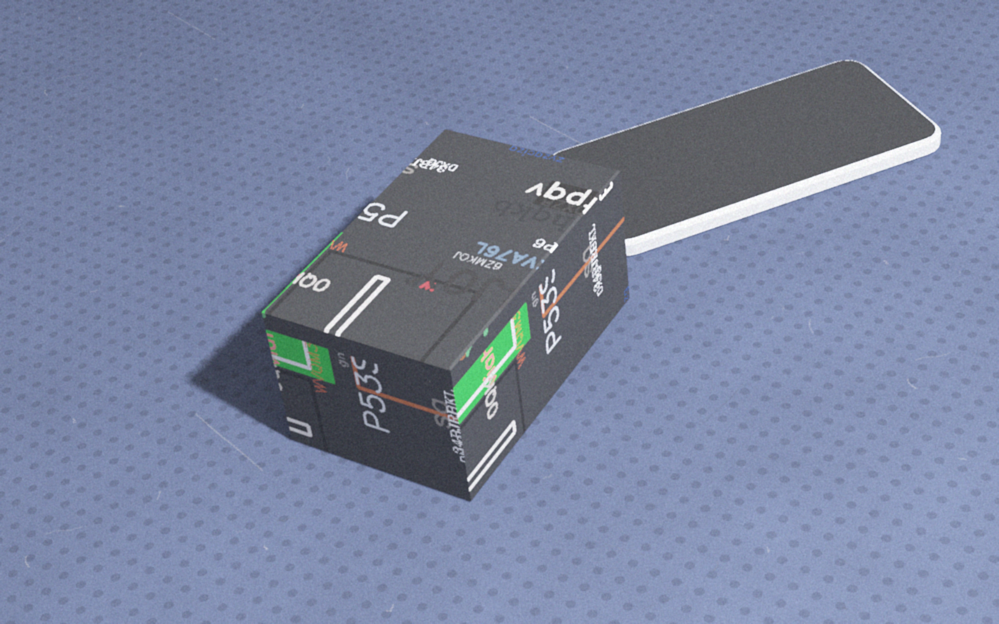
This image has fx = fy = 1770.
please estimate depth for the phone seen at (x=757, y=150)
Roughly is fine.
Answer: Roughly 74 cm.
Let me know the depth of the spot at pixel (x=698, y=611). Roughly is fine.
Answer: Roughly 56 cm.
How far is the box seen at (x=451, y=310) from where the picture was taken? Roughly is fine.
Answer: Roughly 59 cm.
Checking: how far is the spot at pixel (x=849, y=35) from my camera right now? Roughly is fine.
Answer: Roughly 81 cm.
